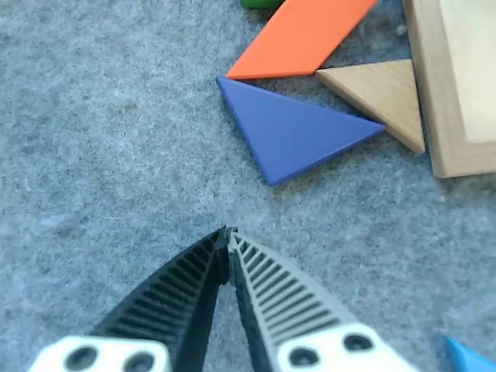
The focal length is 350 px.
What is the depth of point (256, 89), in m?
0.129
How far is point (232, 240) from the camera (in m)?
0.120
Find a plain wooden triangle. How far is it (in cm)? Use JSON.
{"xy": [383, 93], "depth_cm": 12.5}
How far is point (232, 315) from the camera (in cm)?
13.2
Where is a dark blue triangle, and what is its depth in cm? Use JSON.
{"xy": [299, 132], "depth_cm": 12.6}
